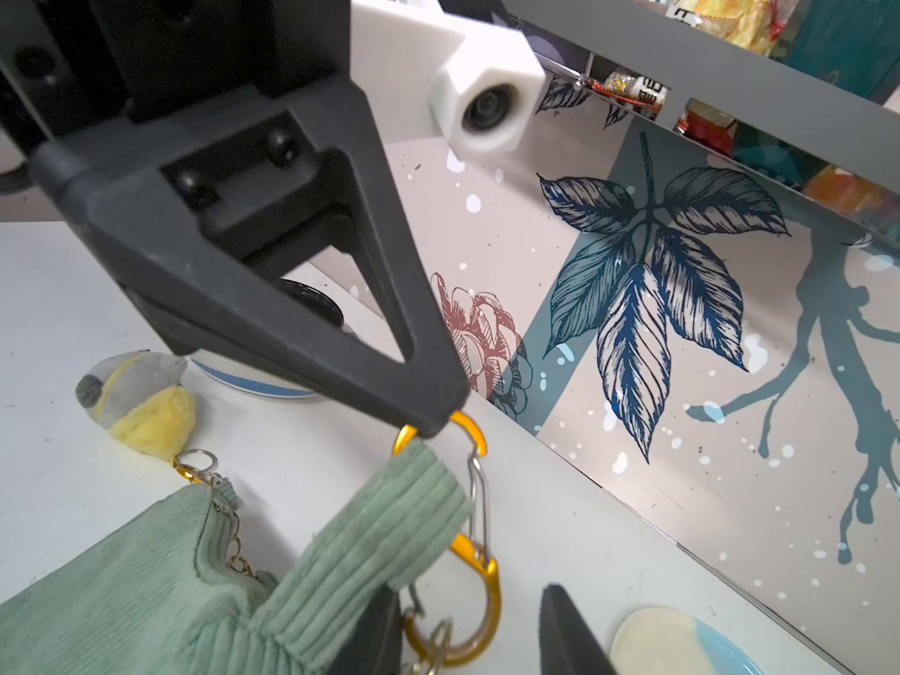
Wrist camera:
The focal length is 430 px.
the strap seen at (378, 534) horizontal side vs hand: left
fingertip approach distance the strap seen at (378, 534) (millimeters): 8
